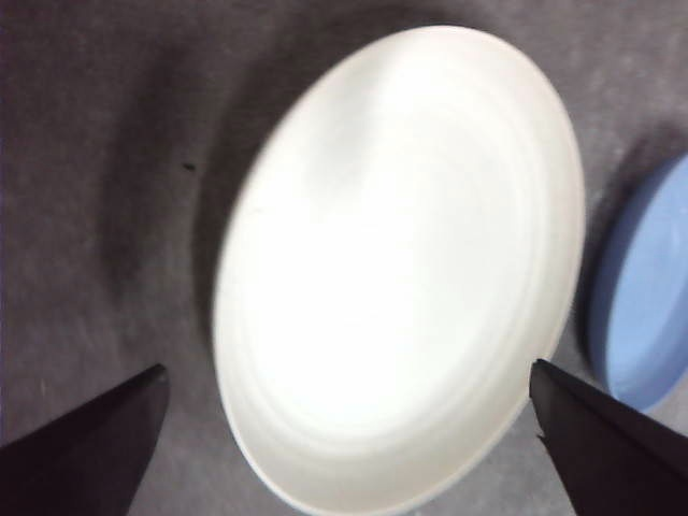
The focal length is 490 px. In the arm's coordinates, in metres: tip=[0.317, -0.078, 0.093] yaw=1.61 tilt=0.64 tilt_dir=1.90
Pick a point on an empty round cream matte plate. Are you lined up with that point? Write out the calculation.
Empty round cream matte plate: pixel (403, 270)
Spot straight below the gripper: (250, 314)
Gap right in the picture ≈ 0.079 m
Gap up in the picture ≈ 0.005 m
Picture right, in the arm's axes = (cos(yaw), sin(yaw)) = (cos(1.61), sin(1.61)) = (-0.039, 0.999)
Picture up, in the arm's axes = (-sin(yaw), cos(yaw)) = (-0.999, -0.039)
Move = gap right · picture right + gap up · picture up = 0.079 · (-0.039, 0.999) + 0.005 · (-0.999, -0.039) = (-0.008, 0.079) m
Target = tip + move = (0.317, -0.078) + (-0.008, 0.079) = (0.309, 0.001) m
Distance to move = √((-0.008)² + 0.079²) = 0.079 m
Lined up (within 0.02 m)? 0.079 ≥ 0.02, so no
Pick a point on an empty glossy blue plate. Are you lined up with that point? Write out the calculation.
Empty glossy blue plate: pixel (645, 301)
Spot straight below the gripper: (250, 314)
Gap right in the picture ≈ 0.317 m
Gap up in the picture ≈ -0.050 m, ignoring height (the point only appears above the landing spot because of the viewpoint)
Picture right, in the arm's axes = (cos(yaw), sin(yaw)) = (cos(1.61), sin(1.61)) = (-0.039, 0.999)
Picture up, in the arm's axes = (-sin(yaw), cos(yaw)) = (-0.999, -0.039)
Move = gap right · picture right + gap up · picture up = 0.317 · (-0.039, 0.999) + (-0.050) · (-0.999, -0.039) = (0.038, 0.319) m
Target = tip + move = (0.317, -0.078) + (0.038, 0.319) = (0.355, 0.241) m
Distance to move = √(0.038² + 0.319²) = 0.321 m
Lined up (within 0.02 m)? 0.321 ≥ 0.02, so no
